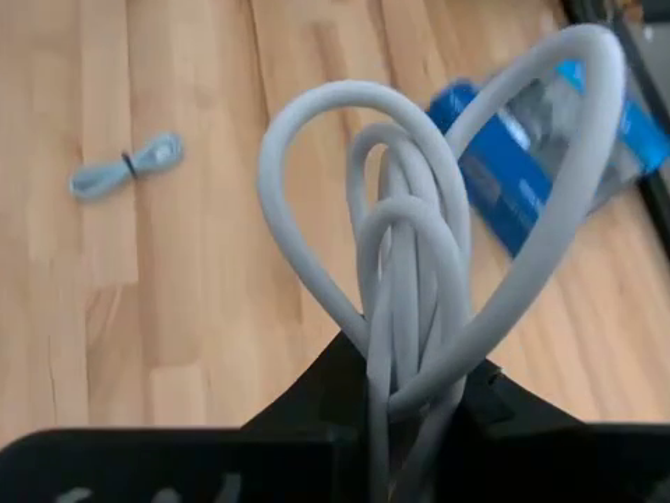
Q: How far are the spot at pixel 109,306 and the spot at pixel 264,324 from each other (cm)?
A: Looks like 13 centimeters.
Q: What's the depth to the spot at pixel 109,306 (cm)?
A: Close to 40 centimeters.
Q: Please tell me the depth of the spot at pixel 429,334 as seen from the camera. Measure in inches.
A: Around 3 inches.
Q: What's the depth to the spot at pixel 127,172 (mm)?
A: I'd estimate 435 millimeters.
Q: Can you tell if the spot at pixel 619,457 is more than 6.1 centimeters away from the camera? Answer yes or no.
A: No.
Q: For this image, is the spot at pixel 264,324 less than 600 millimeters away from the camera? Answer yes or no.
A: Yes.
